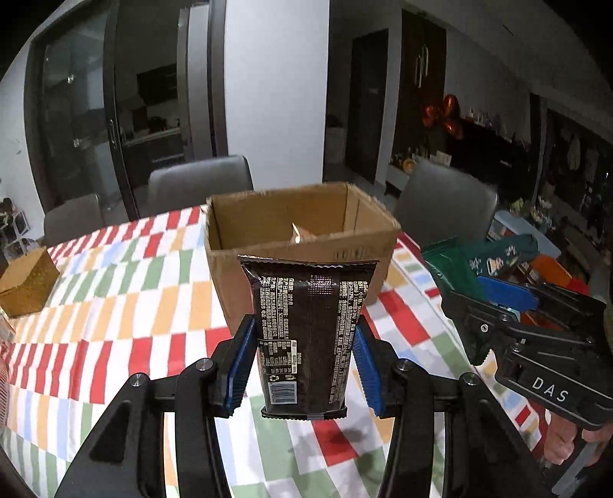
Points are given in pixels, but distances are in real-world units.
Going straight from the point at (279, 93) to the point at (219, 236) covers 117 cm.
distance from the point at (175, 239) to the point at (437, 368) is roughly 59 cm
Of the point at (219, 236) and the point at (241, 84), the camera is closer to the point at (219, 236).
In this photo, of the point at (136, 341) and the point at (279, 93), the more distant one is the point at (279, 93).
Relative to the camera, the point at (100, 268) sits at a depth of 42 cm.
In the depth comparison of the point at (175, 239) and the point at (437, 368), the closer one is the point at (437, 368).
